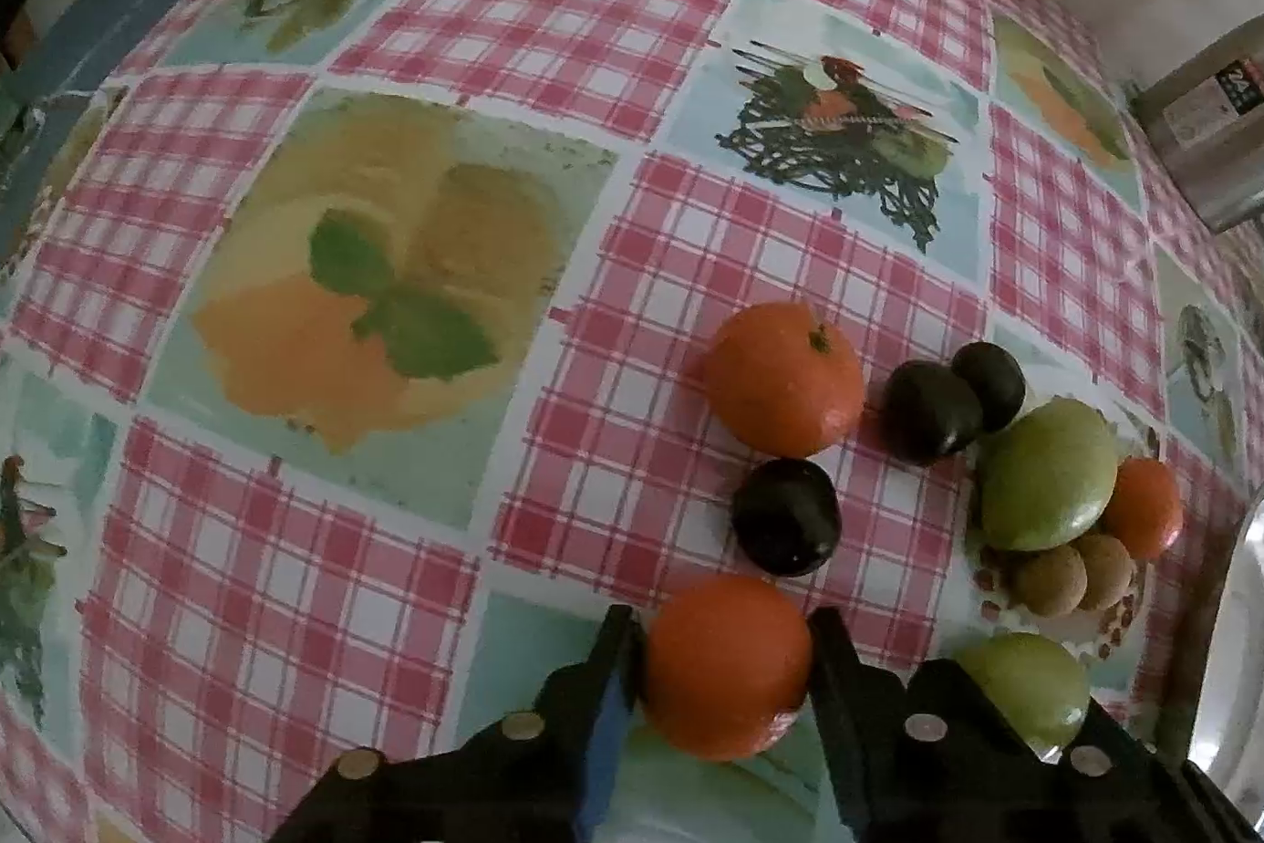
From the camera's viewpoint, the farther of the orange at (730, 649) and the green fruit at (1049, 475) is the green fruit.
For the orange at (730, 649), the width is 3.2 cm.
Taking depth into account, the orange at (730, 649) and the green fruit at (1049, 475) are 9.8 cm apart.
